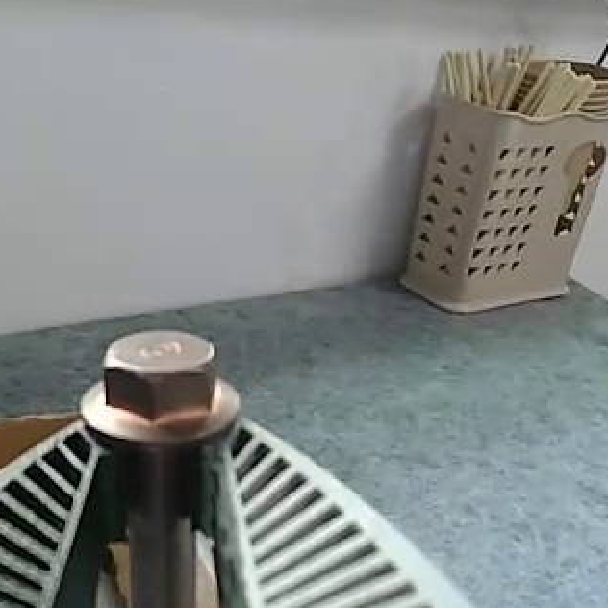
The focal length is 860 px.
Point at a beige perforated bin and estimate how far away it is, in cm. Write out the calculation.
Location: (508, 187)
Endpoints: (490, 306), (527, 117)
Apparent size = √((527 - 490)² + (306 - 117)²) = 193 px
True size ≈ 15.6 cm
Depth = focal length · true size / apparent size = 860 · 15.6 / 193 = 69.5 cm
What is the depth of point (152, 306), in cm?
61.5
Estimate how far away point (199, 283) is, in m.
0.63
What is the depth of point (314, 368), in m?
0.57
